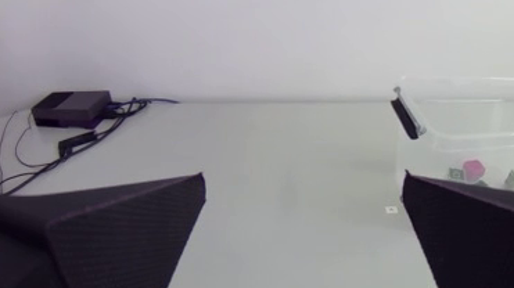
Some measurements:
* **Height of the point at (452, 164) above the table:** 5.4 in
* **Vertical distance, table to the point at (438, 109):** 4.9 in
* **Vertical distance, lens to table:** 14.0 in
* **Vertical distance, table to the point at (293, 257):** 0.0 in
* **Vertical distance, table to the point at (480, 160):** 5.5 in
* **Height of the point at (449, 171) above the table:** 4.9 in
